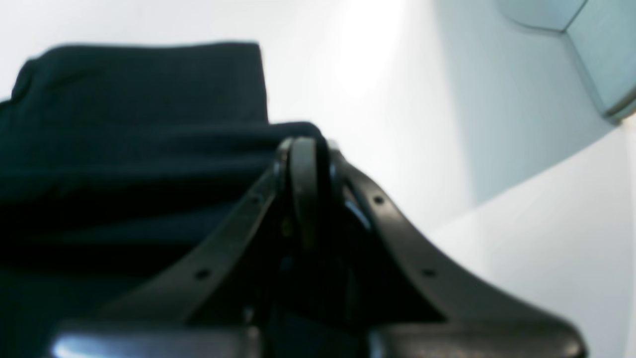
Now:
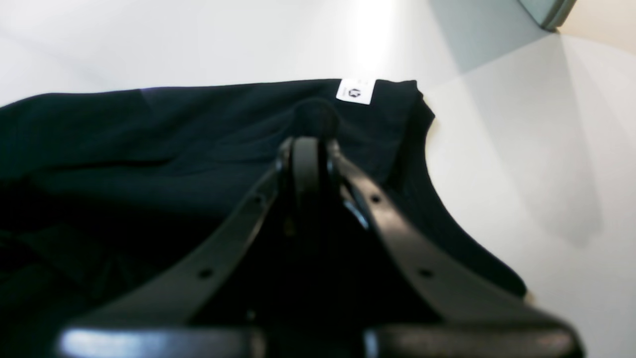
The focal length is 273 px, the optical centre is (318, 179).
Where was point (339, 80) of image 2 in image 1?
hidden
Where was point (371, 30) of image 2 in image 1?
[338, 108]
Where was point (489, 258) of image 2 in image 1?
out of view
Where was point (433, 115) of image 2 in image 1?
hidden
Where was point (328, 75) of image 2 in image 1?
hidden
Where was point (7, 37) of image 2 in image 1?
out of view
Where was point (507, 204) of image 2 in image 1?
out of view
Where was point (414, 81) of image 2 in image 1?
hidden
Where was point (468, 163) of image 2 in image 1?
out of view
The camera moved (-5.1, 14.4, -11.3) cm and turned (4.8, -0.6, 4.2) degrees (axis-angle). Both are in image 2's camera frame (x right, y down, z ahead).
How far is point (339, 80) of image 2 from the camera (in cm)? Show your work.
Same point in image 1: hidden, so can't triangulate
Depth ≈ 26.0 cm
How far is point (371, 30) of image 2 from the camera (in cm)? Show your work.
Same point in image 1: (338, 108)
Lens distortion: small
Corrected for the turn = (338, 108) rotated by (-4.8, 0.6, -4.2) degrees = (336, 131)
Shift in y = 131 - 30 = 101 px
Pixels from centre = 131 - 179 = -48 px
Depth = (focal length × move down - pixels from centre × move ahead) / shift = (273 × 14.4 - (-48) × (-11.3)) / 101 = (3931.2 - 542.4) / 101 = 3388.8 / 101 = 33.6 cm
